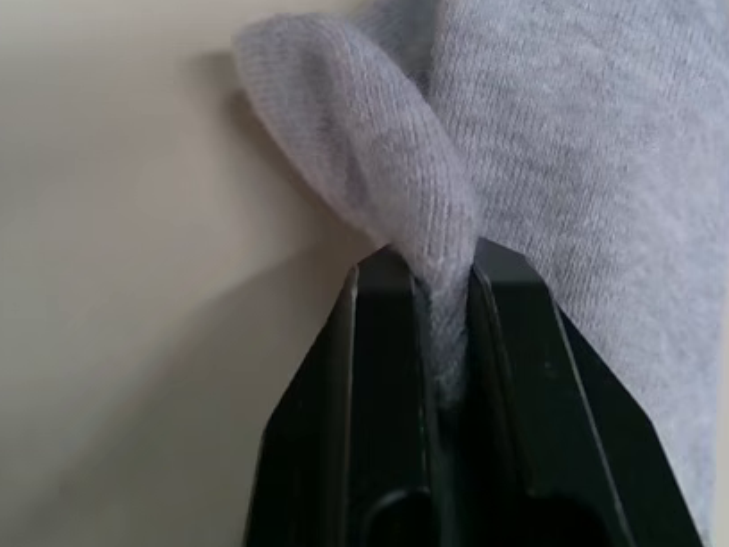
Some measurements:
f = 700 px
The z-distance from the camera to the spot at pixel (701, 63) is 11.9 cm.
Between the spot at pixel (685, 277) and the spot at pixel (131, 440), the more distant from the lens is the spot at pixel (685, 277).
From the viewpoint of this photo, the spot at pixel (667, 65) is 11.4 cm away.
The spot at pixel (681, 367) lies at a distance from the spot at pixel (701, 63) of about 5.5 cm.
